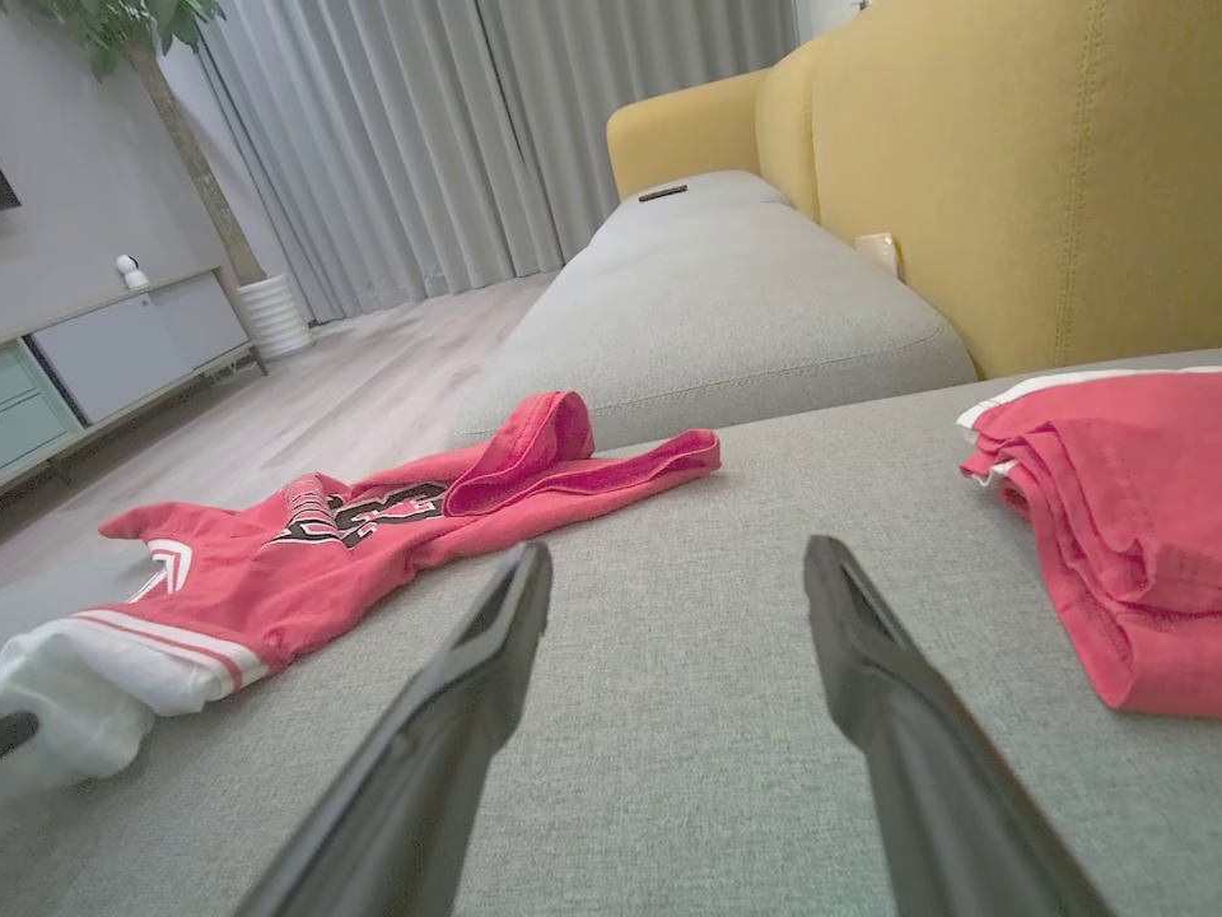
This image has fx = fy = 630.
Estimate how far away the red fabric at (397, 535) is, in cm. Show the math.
Physical size ≈ 28.5 cm
Edge pixels: (120, 613), (718, 445)
Size in pixels = sqrt((718 - 120)^2 + (613 - 445)^2) = 621 px
Depth = focal length * physical size / size in pixels = 630 * 28.5 / 621 = 28.9 cm
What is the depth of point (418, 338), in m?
2.785
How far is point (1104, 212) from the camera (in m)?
0.467
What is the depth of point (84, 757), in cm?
23.2
